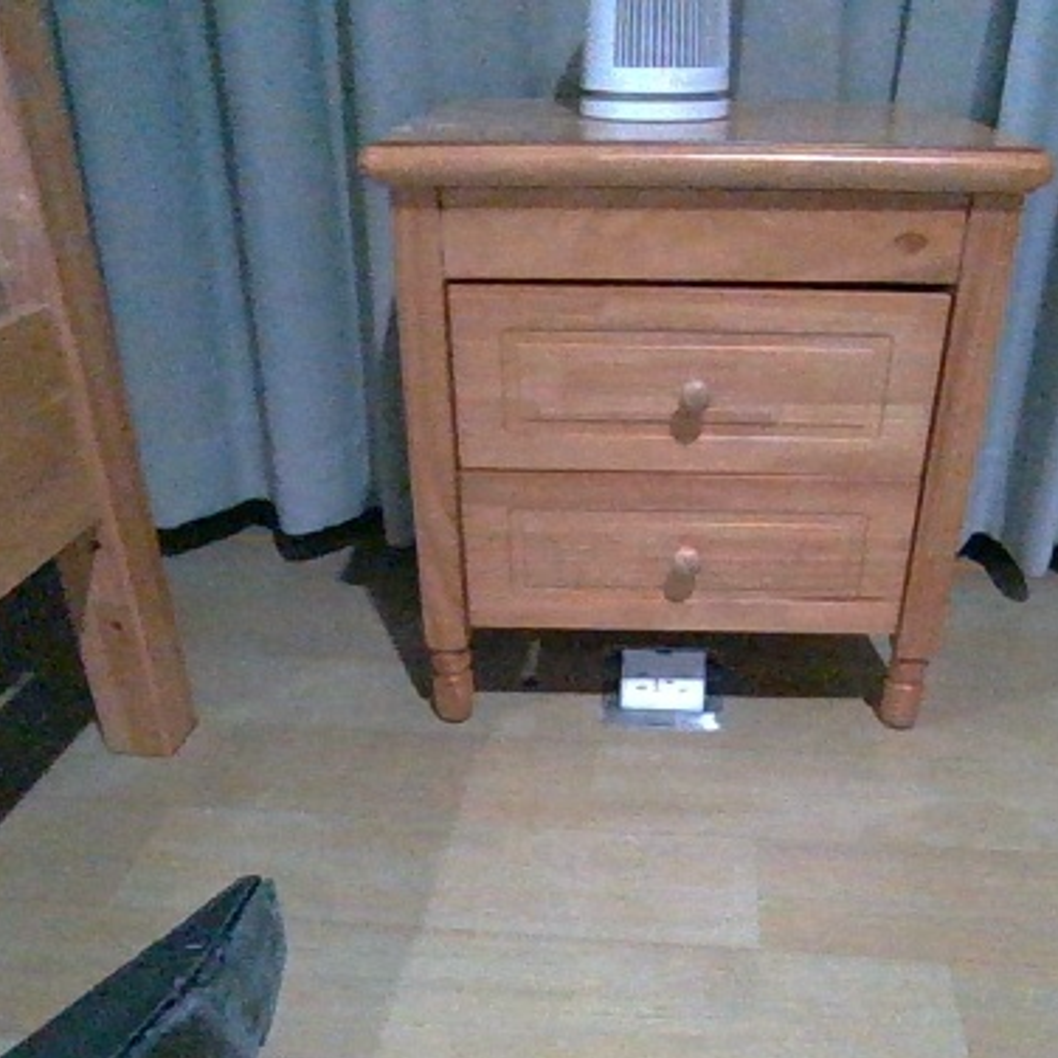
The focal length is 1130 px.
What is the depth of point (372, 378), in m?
1.095
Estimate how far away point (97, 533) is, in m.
0.884
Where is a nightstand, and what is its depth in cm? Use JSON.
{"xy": [696, 350], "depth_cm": 84.3}
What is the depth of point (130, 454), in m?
0.890
